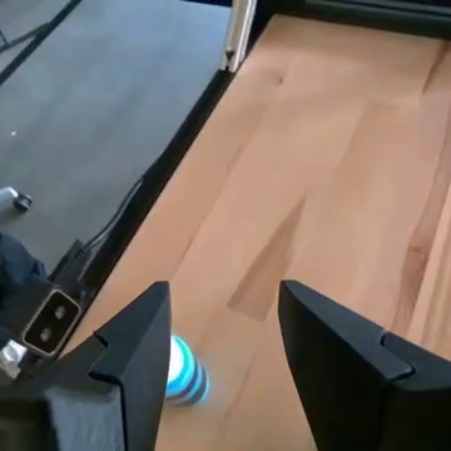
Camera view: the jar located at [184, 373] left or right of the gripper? left
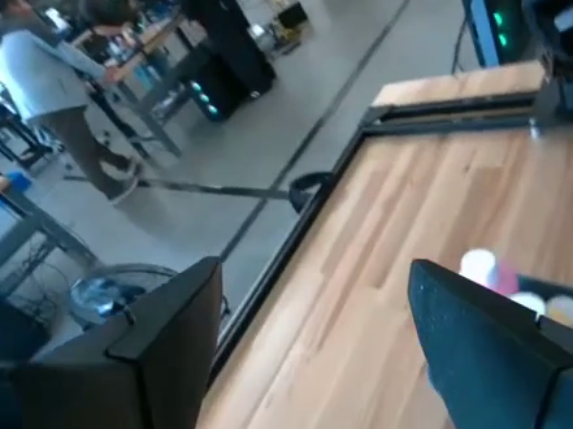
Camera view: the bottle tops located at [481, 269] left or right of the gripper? right
